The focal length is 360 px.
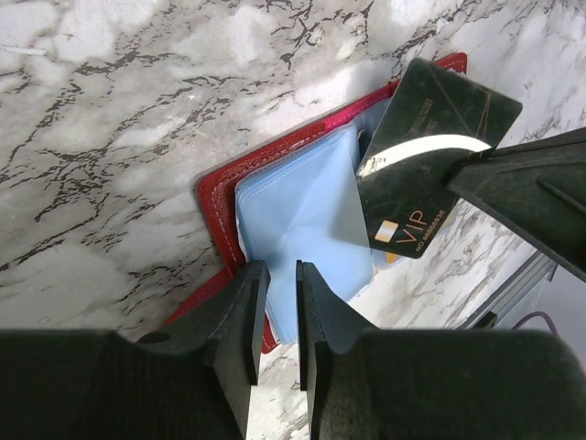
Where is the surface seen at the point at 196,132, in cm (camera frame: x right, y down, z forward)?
(-3.2, -3.0, 11.6)

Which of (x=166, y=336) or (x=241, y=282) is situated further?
(x=241, y=282)

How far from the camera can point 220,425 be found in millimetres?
77

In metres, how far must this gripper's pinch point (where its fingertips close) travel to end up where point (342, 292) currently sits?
0.055

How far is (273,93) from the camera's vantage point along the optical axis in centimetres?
12.8

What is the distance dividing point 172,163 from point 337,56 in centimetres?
7.7

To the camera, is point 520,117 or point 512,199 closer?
point 512,199

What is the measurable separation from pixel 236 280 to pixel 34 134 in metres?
0.069

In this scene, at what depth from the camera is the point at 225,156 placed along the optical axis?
12.7cm

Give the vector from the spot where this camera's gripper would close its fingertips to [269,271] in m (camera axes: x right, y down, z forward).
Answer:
(-0.005, 0.001, 0.004)

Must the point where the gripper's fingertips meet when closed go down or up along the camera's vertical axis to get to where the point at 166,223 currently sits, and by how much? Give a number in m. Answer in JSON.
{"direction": "up", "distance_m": 0.019}

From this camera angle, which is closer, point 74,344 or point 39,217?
point 74,344

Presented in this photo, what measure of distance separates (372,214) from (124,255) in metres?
0.110

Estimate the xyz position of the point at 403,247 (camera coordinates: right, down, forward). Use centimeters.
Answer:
(5.5, 1.2, 18.5)

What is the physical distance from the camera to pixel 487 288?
414 mm

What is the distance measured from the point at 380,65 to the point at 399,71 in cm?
1.5

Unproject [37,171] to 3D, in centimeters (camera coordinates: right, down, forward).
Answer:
(-6.8, -1.4, 9.3)

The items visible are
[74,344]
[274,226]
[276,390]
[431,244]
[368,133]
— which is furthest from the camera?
[431,244]

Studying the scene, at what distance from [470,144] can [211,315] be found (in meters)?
0.132

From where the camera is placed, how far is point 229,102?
4.70 inches

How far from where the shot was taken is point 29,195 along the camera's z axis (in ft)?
0.308

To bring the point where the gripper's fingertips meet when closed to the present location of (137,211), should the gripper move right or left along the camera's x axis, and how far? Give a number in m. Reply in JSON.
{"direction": "left", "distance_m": 0.044}

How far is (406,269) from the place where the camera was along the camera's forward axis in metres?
0.256

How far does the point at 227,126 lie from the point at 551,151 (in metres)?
0.133

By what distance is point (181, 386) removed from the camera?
0.052 m

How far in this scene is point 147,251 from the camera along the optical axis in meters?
0.122

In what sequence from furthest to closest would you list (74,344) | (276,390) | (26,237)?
(276,390), (26,237), (74,344)
